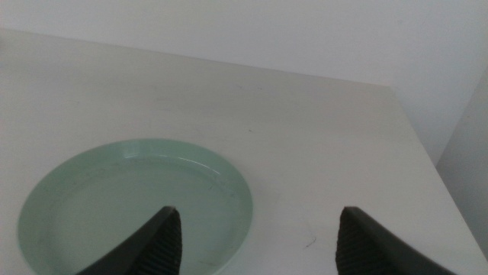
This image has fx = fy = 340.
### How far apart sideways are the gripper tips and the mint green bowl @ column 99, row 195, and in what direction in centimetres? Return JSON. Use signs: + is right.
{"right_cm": -14.1}

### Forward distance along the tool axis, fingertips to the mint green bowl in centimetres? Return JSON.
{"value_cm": 18.1}

